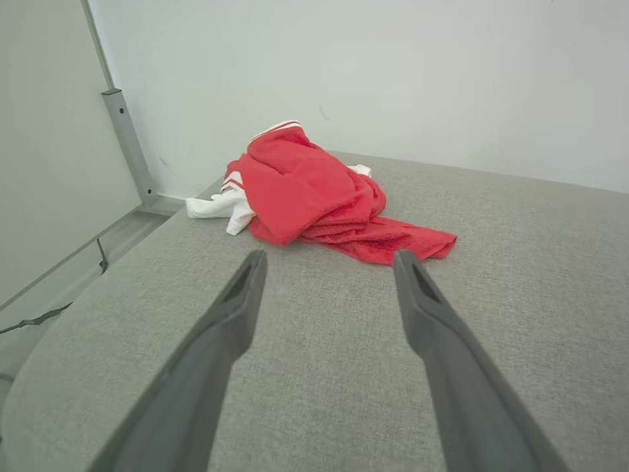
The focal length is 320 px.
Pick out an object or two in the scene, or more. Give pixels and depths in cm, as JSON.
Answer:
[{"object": "grey metal post", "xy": [128, 140], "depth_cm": 79.7}]

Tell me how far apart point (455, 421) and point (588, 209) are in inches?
16.75

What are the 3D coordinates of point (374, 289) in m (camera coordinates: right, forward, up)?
(0.050, 0.269, -0.045)

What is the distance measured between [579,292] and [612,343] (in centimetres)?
4.6

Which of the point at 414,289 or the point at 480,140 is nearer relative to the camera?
the point at 414,289

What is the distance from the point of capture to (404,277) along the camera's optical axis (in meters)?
0.093

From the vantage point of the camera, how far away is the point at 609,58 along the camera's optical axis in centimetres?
46.4

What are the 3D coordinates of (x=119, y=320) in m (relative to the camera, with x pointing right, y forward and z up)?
(-0.161, 0.269, -0.070)

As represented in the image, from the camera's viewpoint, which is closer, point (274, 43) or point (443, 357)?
point (443, 357)

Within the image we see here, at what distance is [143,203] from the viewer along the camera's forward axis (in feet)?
2.994

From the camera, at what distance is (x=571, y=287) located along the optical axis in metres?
0.260

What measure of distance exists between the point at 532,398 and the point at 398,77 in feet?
1.799

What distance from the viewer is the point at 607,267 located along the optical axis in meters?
0.276

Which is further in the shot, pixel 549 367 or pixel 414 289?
pixel 549 367

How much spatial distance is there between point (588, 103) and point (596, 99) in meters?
0.013

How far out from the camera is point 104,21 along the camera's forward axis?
27.02 inches

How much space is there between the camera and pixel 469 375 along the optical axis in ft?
0.213

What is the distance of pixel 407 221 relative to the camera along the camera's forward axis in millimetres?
337
